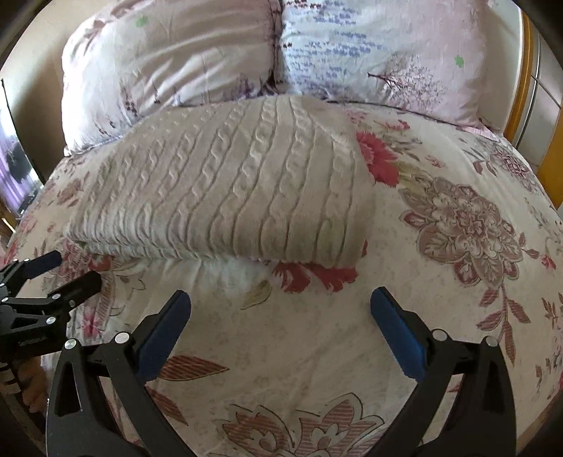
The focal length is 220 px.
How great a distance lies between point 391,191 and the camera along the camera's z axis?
16.6cm

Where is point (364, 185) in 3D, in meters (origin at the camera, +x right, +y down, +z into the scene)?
(0.044, -0.023, 0.107)

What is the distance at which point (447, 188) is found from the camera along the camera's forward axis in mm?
167

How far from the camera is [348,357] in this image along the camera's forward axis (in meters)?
0.093

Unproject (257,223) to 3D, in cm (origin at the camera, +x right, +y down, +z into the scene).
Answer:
(-1.1, -0.3, 10.1)

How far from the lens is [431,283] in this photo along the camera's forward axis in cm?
11.3

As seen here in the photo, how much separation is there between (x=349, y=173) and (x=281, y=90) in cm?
27.4

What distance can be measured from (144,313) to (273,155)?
13.4cm

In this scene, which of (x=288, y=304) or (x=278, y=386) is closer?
(x=278, y=386)

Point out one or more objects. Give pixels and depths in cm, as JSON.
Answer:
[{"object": "folded knit", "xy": [225, 183], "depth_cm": 12.3}]

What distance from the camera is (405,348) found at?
67 mm

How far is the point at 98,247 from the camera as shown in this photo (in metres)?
0.128

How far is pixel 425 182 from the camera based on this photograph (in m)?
0.172

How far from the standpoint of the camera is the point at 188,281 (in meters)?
0.127

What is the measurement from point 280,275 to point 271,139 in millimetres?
93

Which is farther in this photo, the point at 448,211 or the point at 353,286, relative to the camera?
the point at 448,211

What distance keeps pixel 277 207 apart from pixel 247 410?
0.105 meters

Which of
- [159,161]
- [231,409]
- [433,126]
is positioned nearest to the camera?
[231,409]
